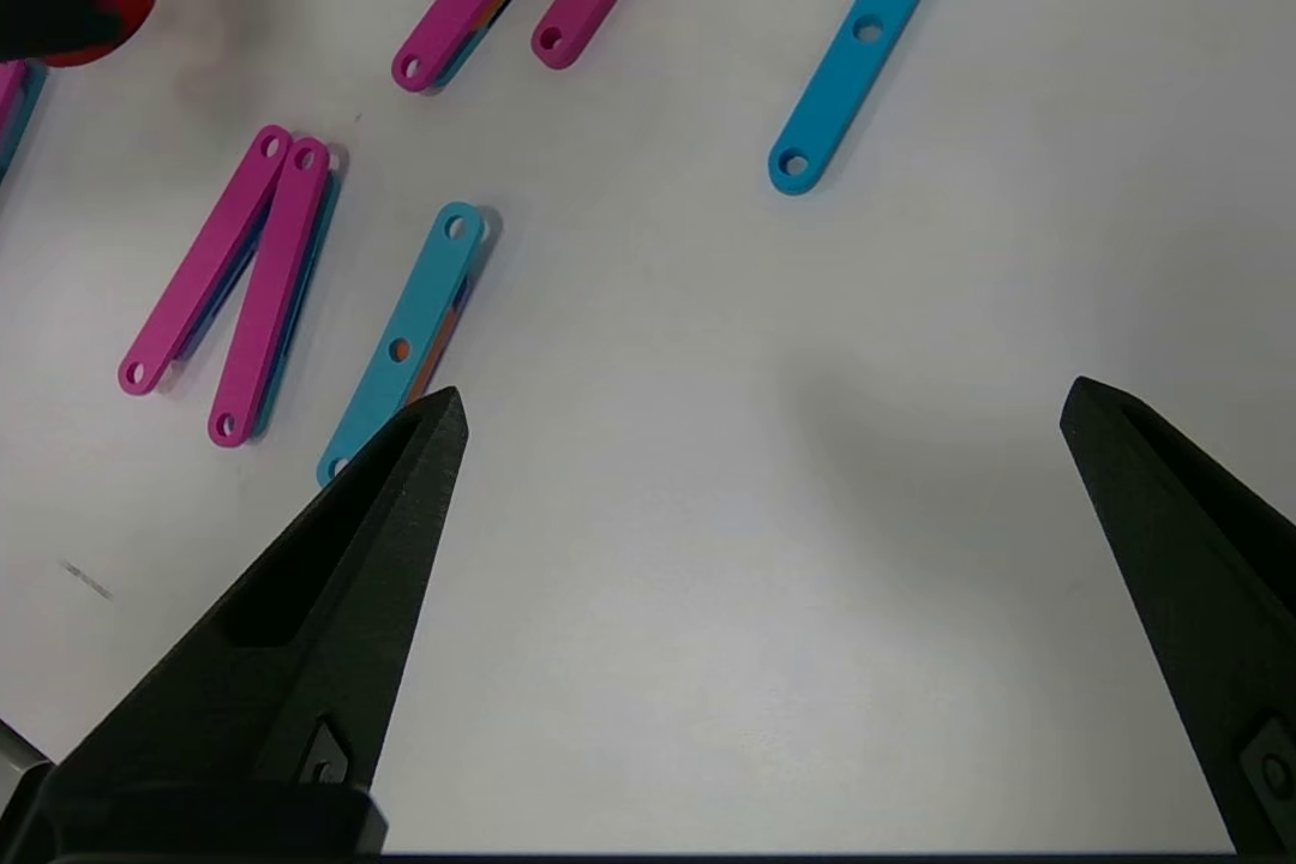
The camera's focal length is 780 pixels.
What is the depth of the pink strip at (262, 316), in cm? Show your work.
Actual size: about 12.9 cm
Edges: (225, 446), (314, 139)
Size in pixels = sqrt((314 - 225)^2 + (446 - 139)^2) = 320 px
Depth = focal length * actual size / size in pixels = 780 * 12.9 / 320 = 31.4 cm
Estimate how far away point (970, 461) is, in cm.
23.8
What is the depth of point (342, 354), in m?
0.311
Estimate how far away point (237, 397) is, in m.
0.310
